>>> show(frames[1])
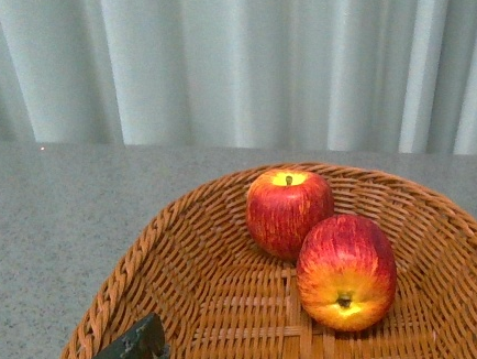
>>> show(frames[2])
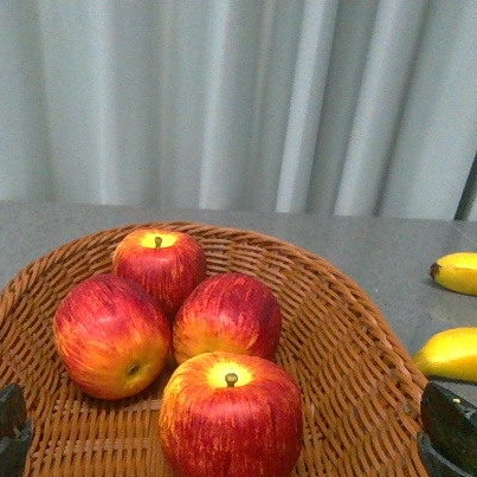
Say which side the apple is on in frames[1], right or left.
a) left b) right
b
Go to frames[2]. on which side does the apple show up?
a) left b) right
a
